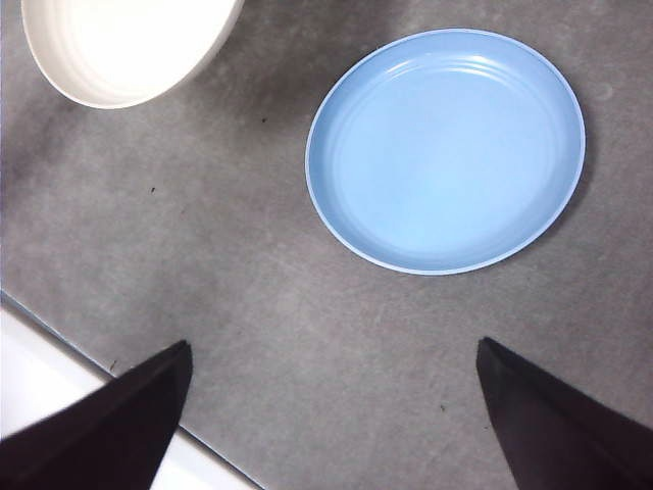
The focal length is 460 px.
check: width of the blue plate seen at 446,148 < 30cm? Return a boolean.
True

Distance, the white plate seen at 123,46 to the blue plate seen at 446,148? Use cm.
About 26.4cm

